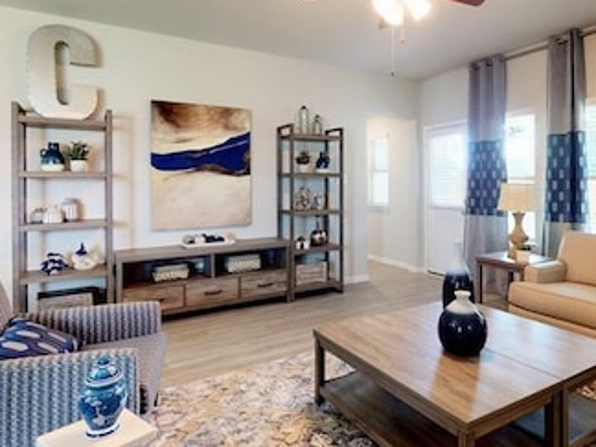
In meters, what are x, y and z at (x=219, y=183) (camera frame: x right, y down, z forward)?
(-0.78, -0.43, 4.92)

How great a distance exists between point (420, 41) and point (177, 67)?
97.2 inches

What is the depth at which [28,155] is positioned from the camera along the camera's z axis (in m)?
4.27

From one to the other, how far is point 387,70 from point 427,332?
4.19 m

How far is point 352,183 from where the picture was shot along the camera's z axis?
220 inches

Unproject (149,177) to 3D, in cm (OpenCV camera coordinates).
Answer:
(-140, -46, 466)

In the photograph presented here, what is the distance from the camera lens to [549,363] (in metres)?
1.86

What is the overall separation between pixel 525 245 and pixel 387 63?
8.95 feet

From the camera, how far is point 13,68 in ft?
13.6

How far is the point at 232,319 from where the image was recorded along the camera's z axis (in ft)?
14.3

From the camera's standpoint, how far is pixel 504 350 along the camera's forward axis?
6.70 ft

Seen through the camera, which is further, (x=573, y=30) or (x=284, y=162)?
(x=284, y=162)

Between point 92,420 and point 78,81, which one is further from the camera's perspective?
point 78,81

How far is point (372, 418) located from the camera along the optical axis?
6.87ft

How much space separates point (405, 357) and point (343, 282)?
3.20 metres

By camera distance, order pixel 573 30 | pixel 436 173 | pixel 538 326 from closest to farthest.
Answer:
pixel 538 326 < pixel 573 30 < pixel 436 173

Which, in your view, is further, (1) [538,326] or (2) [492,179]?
(2) [492,179]

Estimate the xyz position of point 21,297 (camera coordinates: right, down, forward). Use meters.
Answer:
(-2.25, 0.61, 4.13)

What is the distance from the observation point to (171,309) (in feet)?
14.3

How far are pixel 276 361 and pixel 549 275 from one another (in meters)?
2.25

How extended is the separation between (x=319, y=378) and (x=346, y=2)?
286 cm

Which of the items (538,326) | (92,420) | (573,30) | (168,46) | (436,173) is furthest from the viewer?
(436,173)

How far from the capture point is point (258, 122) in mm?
5086
